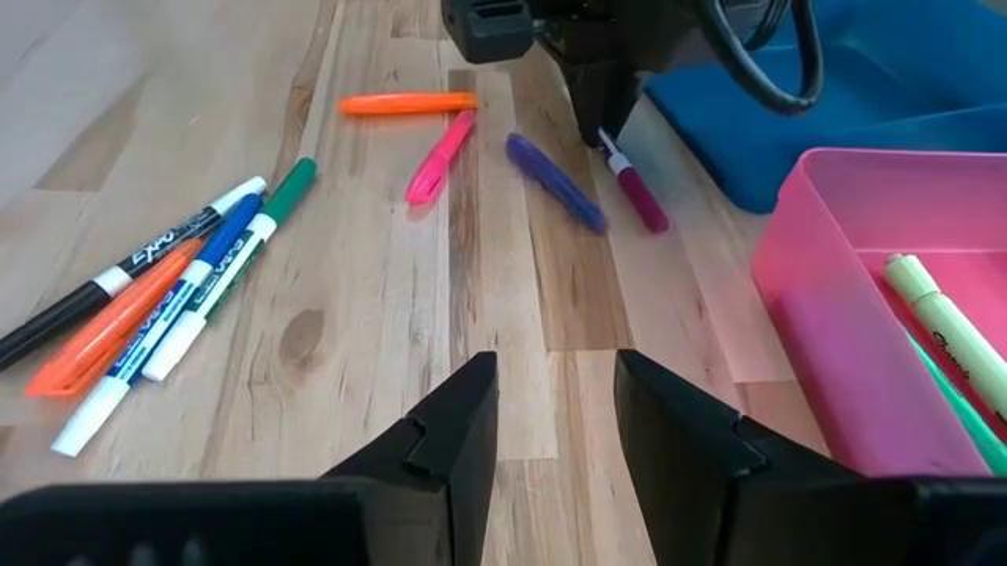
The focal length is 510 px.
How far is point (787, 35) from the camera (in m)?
0.431
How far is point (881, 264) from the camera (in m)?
0.292
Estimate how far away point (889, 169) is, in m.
0.251
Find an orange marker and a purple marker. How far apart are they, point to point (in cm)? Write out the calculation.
Orange marker: at (408, 104), depth ≈ 32.4 cm
Purple marker: at (554, 183), depth ≈ 29.9 cm
Difference across the image ≈ 10.6 cm
Depth difference = 32.4 - 29.9 = 2.5 cm
Total distance = √(difference across the image² + depth difference²) = √(10.6² + 2.5²) = 10.9 cm
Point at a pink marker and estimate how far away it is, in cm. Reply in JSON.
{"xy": [438, 154], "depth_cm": 29.8}
